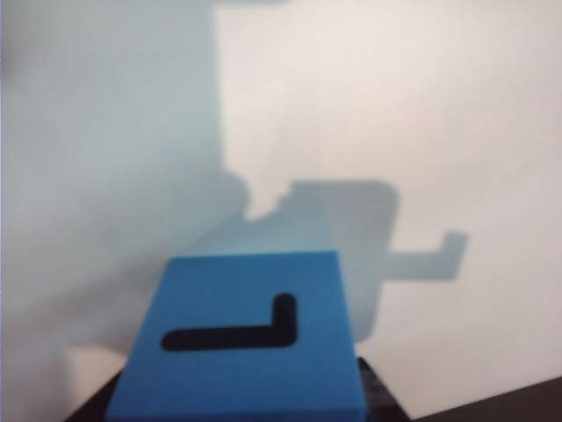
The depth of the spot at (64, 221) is 114 mm.
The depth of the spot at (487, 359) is 147 mm.
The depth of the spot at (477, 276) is 127 mm.
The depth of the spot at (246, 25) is 89 mm.
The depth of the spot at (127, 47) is 91 mm.
